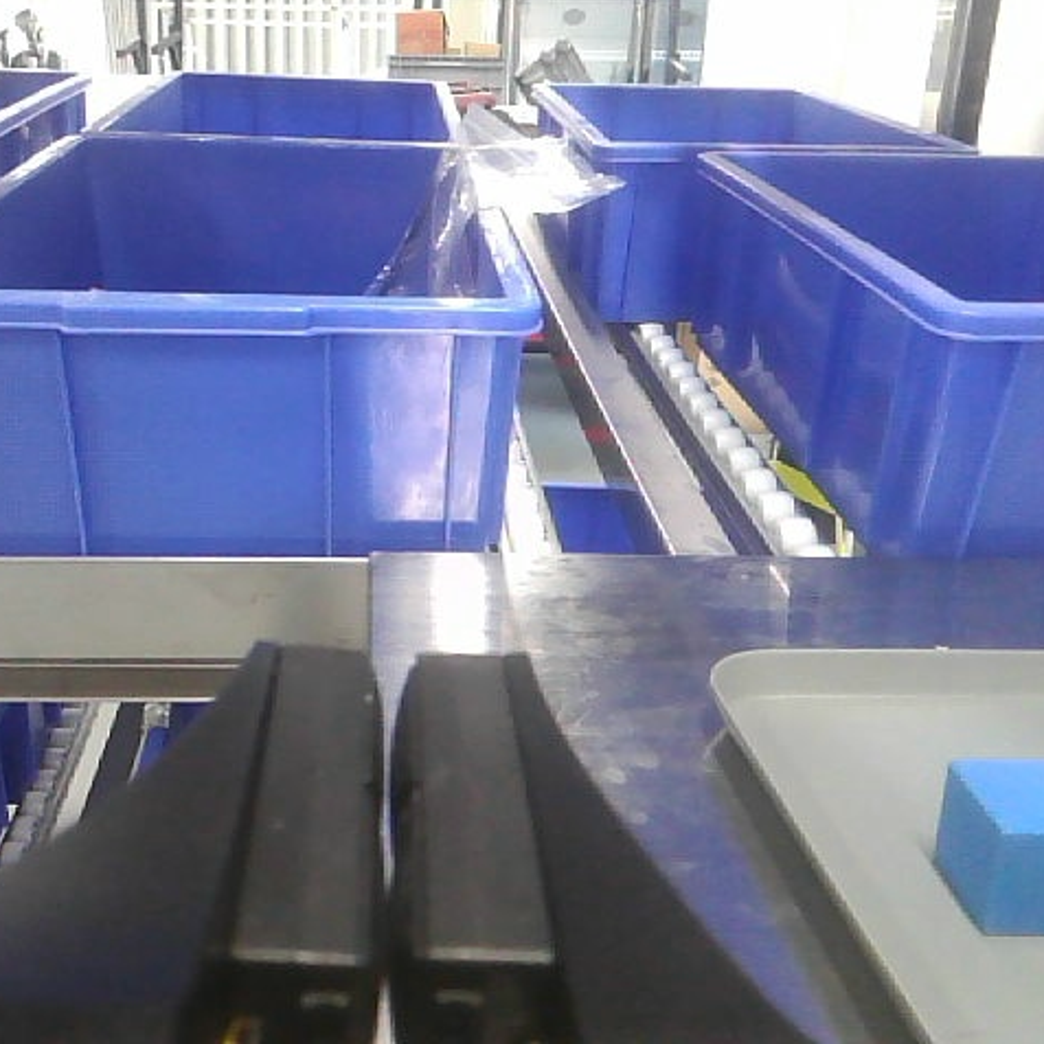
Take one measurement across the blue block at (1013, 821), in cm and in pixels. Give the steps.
Real size ≈ 4.9 cm
Opposite edges: (1013, 759), (1013, 935)
Size in the image = 935 - 759 = 176 px
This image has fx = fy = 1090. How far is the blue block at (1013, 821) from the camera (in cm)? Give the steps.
Distance = focal length * real size / size in the image = 1090 * 4.9 / 176 = 30.3 cm
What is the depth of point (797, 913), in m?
0.326
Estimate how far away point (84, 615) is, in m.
0.604
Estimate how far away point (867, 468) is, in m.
0.636
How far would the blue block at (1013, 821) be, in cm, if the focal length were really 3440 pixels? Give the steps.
Distance = focal length * real size / size in the image = 3440 * 4.9 / 176 = 95.8 cm
